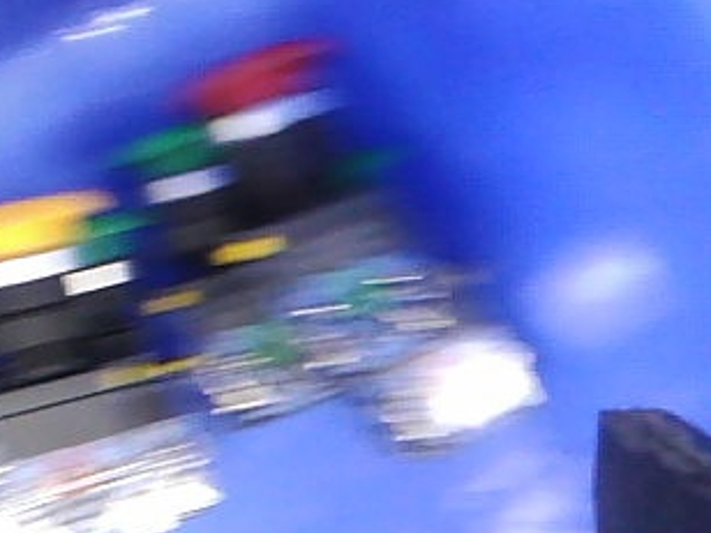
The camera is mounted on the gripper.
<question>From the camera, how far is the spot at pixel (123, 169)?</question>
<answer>Approximately 30.5 centimeters</answer>
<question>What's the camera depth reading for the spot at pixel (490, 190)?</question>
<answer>Approximately 27.3 centimeters</answer>
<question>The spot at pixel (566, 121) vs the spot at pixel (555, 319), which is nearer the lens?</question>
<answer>The spot at pixel (566, 121)</answer>
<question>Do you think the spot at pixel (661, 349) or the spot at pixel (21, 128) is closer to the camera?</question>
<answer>The spot at pixel (661, 349)</answer>
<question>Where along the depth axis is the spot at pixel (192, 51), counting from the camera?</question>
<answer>Approximately 31.4 centimeters</answer>
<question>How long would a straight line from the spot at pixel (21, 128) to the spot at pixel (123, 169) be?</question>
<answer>Approximately 3.0 centimeters</answer>
